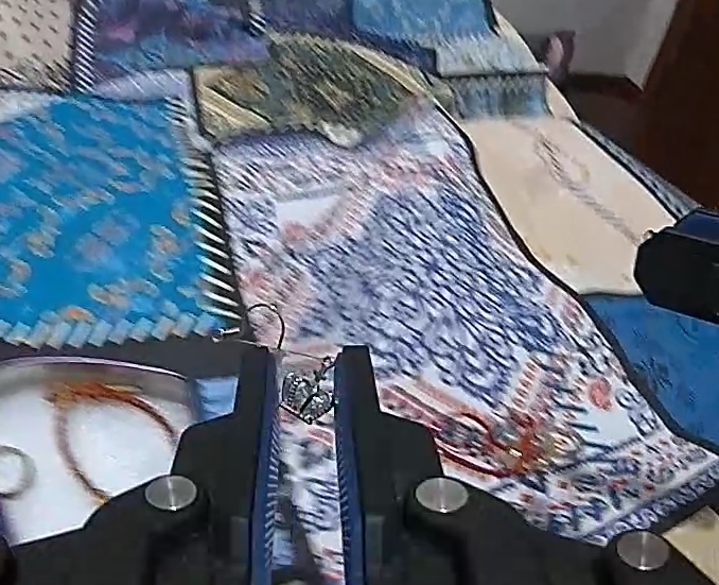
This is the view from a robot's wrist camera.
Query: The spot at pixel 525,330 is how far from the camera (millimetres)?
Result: The camera is 292 millimetres from the spot at pixel 525,330.
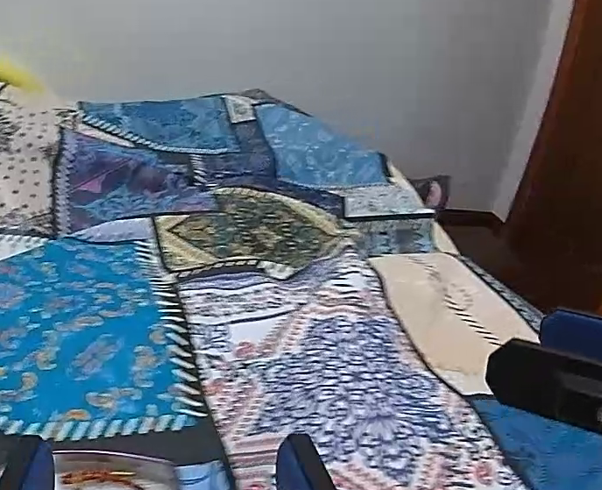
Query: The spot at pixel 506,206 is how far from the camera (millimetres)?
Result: The camera is 2382 millimetres from the spot at pixel 506,206.
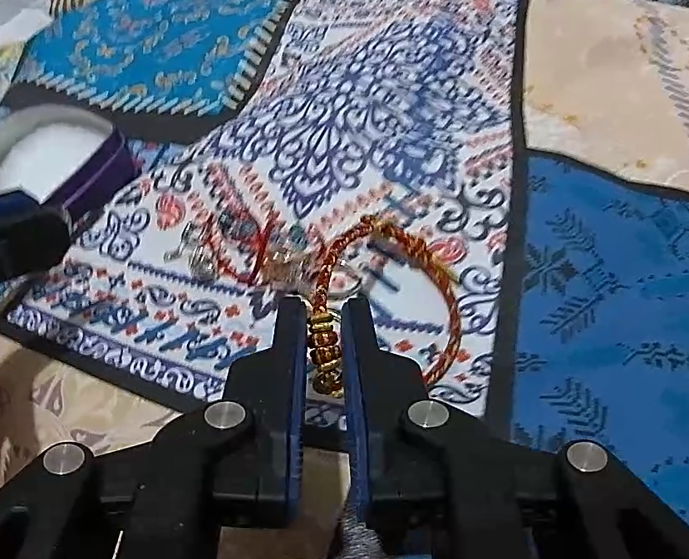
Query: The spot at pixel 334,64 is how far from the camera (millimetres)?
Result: The camera is 228 millimetres from the spot at pixel 334,64.
